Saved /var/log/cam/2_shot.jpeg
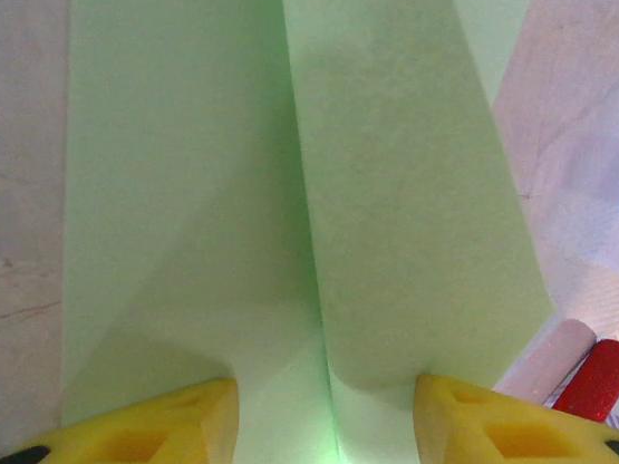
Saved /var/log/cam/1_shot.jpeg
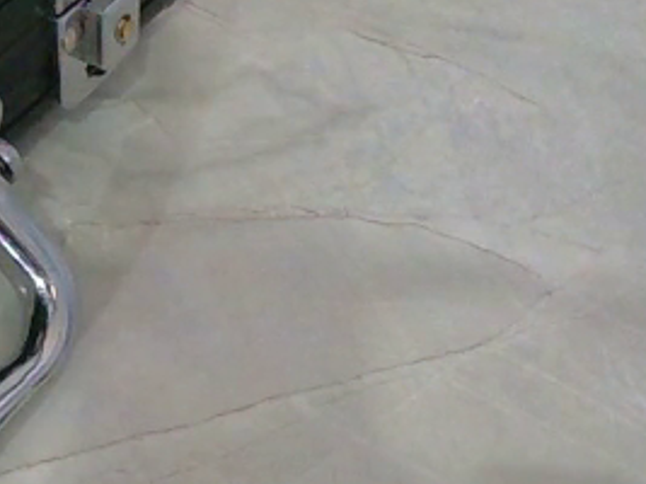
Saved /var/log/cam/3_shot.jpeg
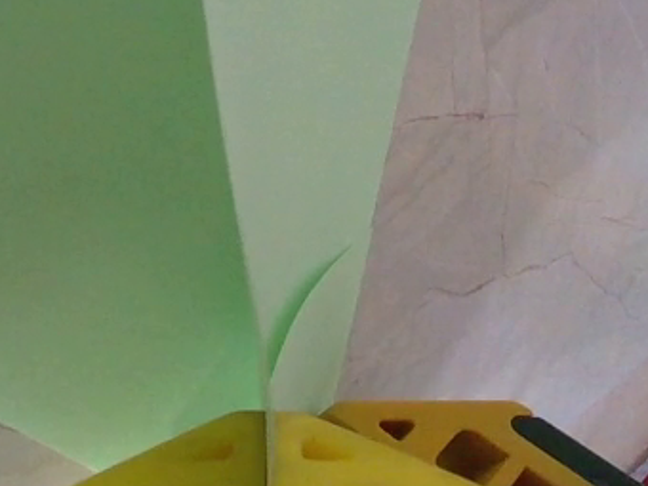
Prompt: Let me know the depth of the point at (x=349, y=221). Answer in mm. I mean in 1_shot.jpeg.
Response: 205

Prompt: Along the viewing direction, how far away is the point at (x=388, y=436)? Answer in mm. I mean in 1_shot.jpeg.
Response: 173

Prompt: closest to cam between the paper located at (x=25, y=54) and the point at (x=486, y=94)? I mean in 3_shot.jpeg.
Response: paper located at (x=25, y=54)

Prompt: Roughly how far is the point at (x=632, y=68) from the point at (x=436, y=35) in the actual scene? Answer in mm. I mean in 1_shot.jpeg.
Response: 51

